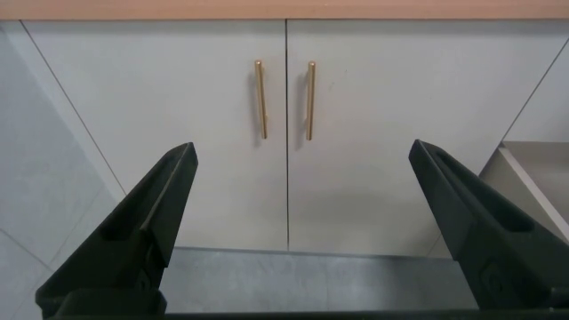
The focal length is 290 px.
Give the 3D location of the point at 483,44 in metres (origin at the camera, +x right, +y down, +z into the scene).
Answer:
(0.278, -0.166, 0.392)

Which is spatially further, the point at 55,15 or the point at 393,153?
the point at 393,153

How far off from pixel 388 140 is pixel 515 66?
208mm

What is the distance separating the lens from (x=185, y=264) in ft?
2.96

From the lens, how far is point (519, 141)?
511 millimetres

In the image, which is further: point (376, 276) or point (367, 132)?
point (376, 276)

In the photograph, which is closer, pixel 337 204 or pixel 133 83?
pixel 133 83

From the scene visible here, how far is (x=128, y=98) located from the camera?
49.2 centimetres

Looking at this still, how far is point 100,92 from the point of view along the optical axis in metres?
0.49

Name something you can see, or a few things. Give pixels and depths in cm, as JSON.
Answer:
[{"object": "cabinet doors", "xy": [281, 133], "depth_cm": 52.4}]

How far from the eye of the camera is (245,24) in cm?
39.3

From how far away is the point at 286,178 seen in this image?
2.000ft

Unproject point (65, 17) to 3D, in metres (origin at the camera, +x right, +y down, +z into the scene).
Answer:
(-0.298, -0.204, 0.394)

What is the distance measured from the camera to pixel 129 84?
1.554ft

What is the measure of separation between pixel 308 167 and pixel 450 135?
0.26 m

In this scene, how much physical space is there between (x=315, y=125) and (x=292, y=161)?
9.6 centimetres

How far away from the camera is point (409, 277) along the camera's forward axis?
86.5 centimetres

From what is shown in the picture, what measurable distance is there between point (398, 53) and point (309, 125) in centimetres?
16.8
